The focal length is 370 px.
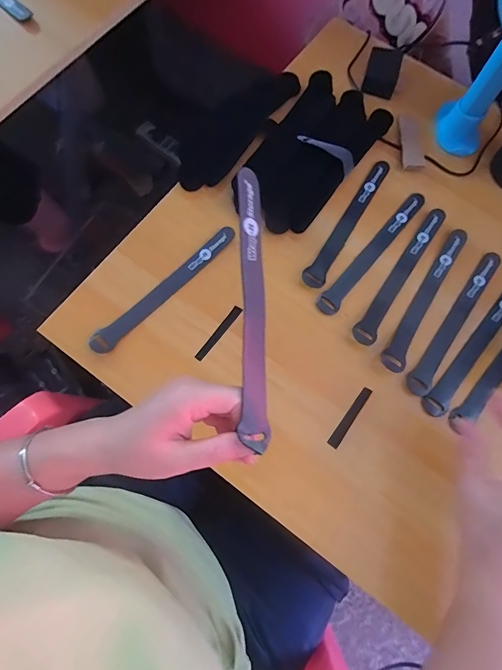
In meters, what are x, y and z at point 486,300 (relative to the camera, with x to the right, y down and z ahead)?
(0.274, -0.040, 0.430)

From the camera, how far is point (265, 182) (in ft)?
1.456

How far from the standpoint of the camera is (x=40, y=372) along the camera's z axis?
802 millimetres

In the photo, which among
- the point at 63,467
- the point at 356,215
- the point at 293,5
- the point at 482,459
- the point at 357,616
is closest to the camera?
the point at 63,467

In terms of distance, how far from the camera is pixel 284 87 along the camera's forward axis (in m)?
0.510

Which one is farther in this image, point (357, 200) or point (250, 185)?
point (357, 200)

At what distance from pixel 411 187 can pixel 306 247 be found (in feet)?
0.546

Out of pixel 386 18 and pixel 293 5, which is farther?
pixel 293 5

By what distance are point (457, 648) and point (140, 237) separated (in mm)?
480

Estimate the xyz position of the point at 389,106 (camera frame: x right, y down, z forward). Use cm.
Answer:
(19.1, -31.5, 51.0)

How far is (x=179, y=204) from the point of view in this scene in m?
0.446

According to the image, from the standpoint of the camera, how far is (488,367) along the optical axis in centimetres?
40.6

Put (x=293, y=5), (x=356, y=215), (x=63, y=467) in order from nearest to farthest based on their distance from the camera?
1. (x=63, y=467)
2. (x=356, y=215)
3. (x=293, y=5)

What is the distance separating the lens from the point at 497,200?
0.478 m

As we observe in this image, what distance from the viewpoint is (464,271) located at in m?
0.439

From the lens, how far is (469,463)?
0.995 ft

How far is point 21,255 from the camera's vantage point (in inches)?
36.84

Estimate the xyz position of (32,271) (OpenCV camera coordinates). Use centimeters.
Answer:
(-58.2, -16.9, 98.4)

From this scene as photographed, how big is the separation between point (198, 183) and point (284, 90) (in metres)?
0.198

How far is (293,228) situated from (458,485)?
308 mm

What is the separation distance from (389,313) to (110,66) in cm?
92.2

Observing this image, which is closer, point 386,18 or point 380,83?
point 380,83

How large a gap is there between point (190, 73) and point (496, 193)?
0.920 m
